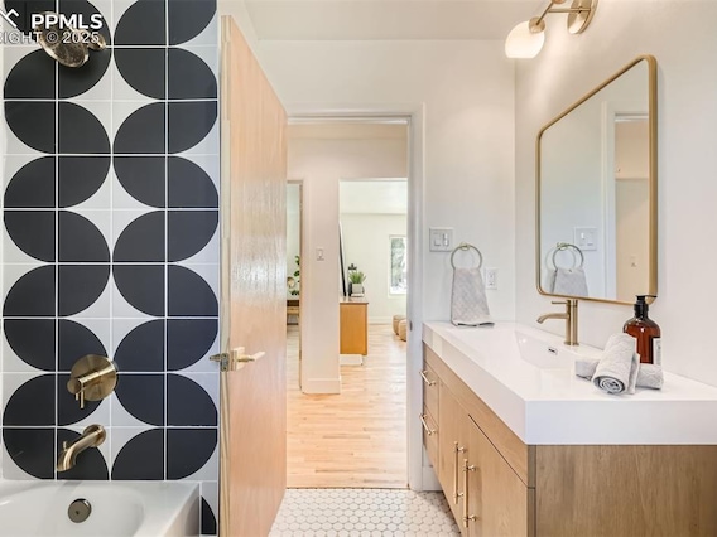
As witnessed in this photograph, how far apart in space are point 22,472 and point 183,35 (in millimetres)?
1684

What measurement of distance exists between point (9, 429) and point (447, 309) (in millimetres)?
1917

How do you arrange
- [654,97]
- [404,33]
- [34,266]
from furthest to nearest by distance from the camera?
[404,33] → [34,266] → [654,97]

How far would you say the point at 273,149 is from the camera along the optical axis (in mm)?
1663

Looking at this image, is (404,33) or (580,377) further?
(404,33)

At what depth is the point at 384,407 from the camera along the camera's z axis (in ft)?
10.5

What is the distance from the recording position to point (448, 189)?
2.06 m

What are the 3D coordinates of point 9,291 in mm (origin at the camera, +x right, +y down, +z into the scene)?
(-1250, 84, 1333)

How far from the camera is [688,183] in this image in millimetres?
1033

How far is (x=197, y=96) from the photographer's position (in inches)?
54.1

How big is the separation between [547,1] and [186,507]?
98.4 inches

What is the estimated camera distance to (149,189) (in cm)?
137

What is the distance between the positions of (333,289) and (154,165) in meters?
2.26

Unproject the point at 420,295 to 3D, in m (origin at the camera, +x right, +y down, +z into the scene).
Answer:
(0.33, 0.15, 2.05)

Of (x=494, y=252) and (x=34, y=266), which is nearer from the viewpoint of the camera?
(x=34, y=266)

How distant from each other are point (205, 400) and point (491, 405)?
0.99 metres

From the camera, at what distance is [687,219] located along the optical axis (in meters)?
1.03

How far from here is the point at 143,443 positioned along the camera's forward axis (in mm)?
1366

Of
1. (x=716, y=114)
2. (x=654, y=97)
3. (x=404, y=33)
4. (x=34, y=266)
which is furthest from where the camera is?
(x=404, y=33)

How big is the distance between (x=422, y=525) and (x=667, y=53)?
6.52ft

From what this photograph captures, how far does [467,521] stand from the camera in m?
1.32

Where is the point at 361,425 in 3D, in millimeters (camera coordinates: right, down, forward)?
(21, 1167, 2836)

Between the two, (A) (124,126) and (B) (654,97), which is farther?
(A) (124,126)
